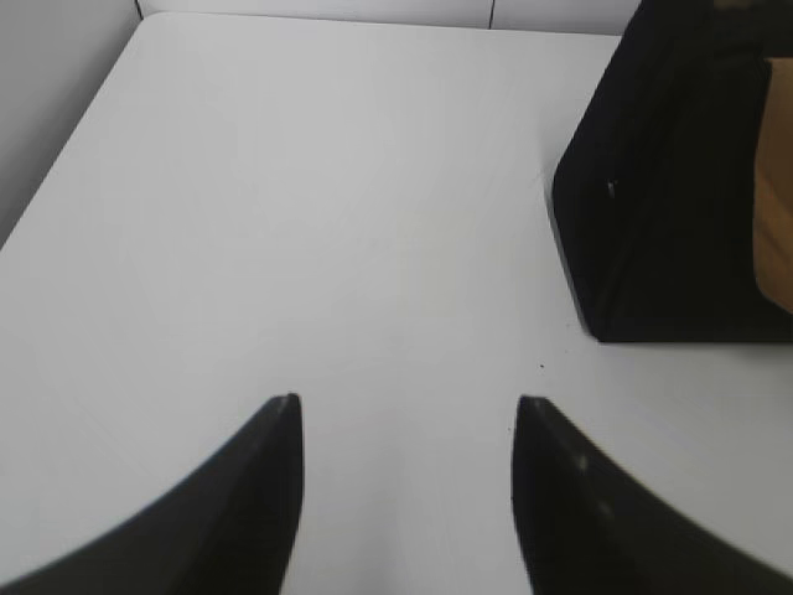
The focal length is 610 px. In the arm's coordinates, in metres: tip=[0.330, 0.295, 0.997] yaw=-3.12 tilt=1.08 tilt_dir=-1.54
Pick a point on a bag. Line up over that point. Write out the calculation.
Bag: pixel (653, 182)
Spot straight below the gripper: below the picture
Error right in the picture: about 0.139 m
Error up in the picture: about 0.215 m
Picture right, in the arm's axes = (cos(yaw), sin(yaw)) = (cos(-3.12), sin(-3.12)) = (-1.000, -0.022)
Picture up, in the arm's axes = (-sin(yaw), cos(yaw)) = (0.022, -1.000)
Move = error right * picture right + error up * picture up = 0.139 * (-1.000, -0.022) + 0.215 * (0.022, -1.000) = (-0.134, -0.218) m
Target = tip + move = (0.330, 0.295) + (-0.134, -0.218) = (0.196, 0.077) m
Distance to move = sqrt((-0.134)^2 + (-0.218)^2) = 0.256 m
Lined up already (within 0.02 m)? 0.256 >= 0.02, so no
